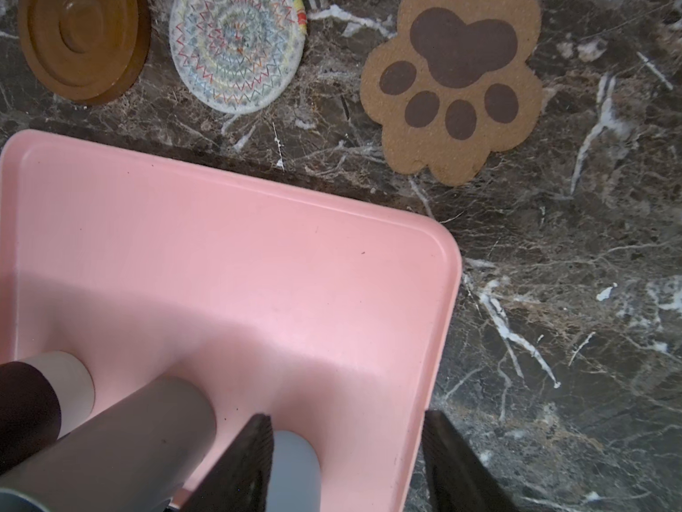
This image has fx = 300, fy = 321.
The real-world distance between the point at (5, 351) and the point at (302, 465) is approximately 298 millimeters.
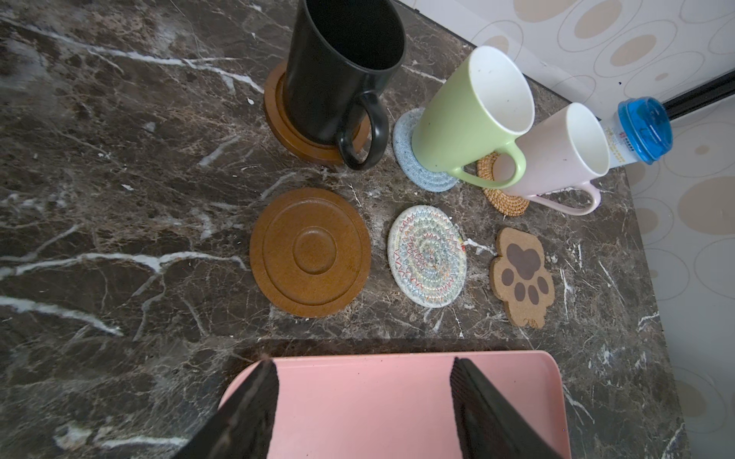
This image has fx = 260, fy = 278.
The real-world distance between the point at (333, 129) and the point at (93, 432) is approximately 258 millimeters.
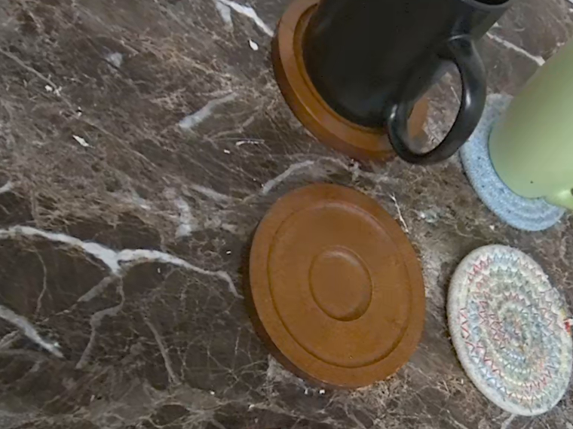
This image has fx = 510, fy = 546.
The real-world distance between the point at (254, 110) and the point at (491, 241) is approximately 180 millimeters.
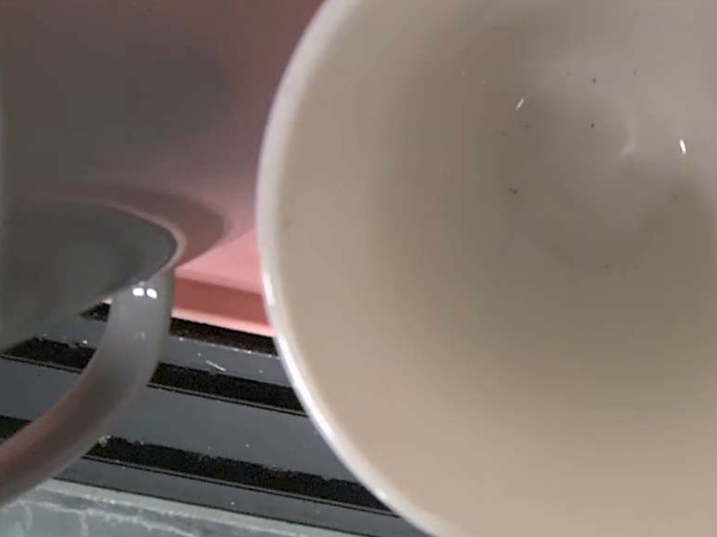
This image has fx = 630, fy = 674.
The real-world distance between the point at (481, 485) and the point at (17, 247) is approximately 63 millimeters.
